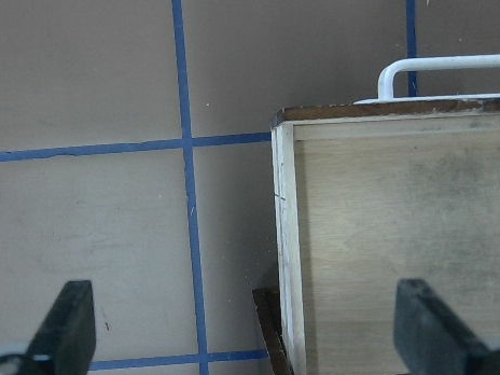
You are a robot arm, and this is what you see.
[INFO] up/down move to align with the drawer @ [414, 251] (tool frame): 0.085 m down
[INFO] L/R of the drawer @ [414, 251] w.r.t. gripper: right
